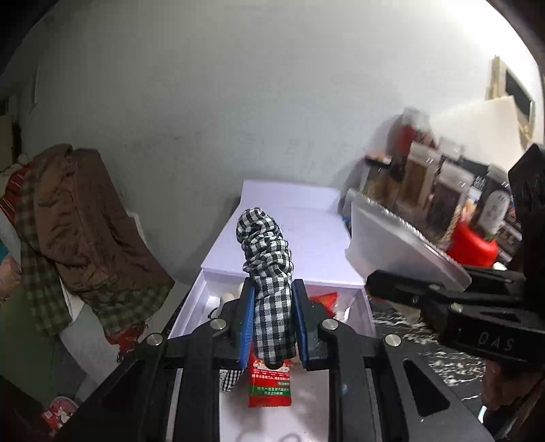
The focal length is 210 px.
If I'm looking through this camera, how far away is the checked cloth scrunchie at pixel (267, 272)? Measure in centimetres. 10.9
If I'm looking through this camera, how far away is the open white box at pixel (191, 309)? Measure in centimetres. 23.1
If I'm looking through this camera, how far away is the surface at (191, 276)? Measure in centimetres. 74.3
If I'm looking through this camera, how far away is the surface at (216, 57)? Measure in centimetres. 34.4
